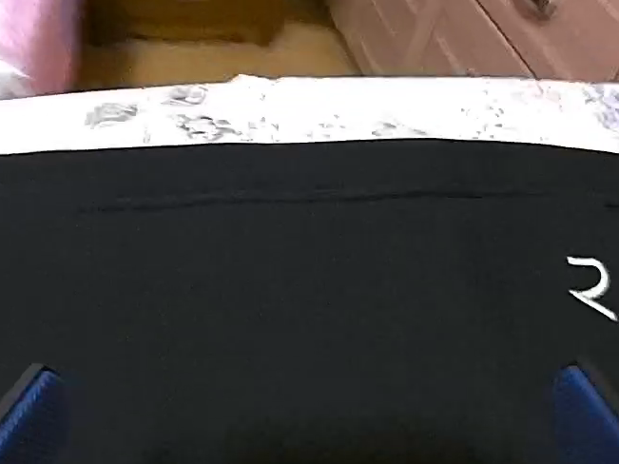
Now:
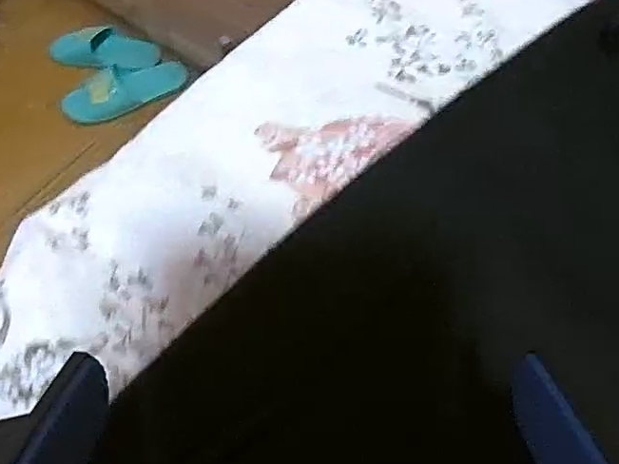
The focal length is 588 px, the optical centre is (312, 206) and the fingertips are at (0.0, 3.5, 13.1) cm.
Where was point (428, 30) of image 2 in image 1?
[510, 129]
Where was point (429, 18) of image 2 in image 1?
[517, 126]
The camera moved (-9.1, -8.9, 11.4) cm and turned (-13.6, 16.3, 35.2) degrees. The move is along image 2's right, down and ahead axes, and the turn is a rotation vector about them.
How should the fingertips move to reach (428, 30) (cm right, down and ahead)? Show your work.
In image 1: (510, 129)
Lens distortion: small
With the camera's turn undone = (510, 129) rotated by (13.6, -16.3, -35.2) degrees = (228, -63)
Shift in x = 228 - 428 = -200 px
Pixels from centre = 228 - 312 = -84 px
Depth = (focal length · move right - pixels from centre · move ahead) / shift = (588 · (-9.1) - (-84) · 11.4) / (-200) = (-5350.8 - (-957.6)) / (-200) = -4393.2 / (-200) = 22.0 cm
Right of the camera ≈ 4.5 cm
Down from the camera ≈ -6.8 cm
From the fingertips = (right, down, depth) - fingertips = (4.5, -6.8, 22.0) - (0.0, 3.5, 13.1) = (4.5, -10.3, 8.9) cm
Between the fingers? no
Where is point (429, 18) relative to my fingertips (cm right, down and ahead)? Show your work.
In image 1: (517, 126)
Lens distortion: small
With the camera's turn undone = (517, 126) rotated by (13.6, -16.3, -35.2) degrees = (232, -69)
Shift in x = 232 - 429 = -197 px
Pixels from centre = 232 - 312 = -80 px
Depth = (focal length · move right - pixels from centre · move ahead) / shift = (588 · (-9.1) - (-80) · 11.4) / (-197) = (-5350.8 - (-912)) / (-197) = -4438.8 / (-197) = 22.5 cm
Right of the camera ≈ 4.7 cm
Down from the camera ≈ -7.6 cm
From the fingertips = (right, down, depth) - fingertips = (4.7, -7.6, 22.5) - (0.0, 3.5, 13.1) = (4.7, -11.1, 9.4) cm
Between the fingers? no
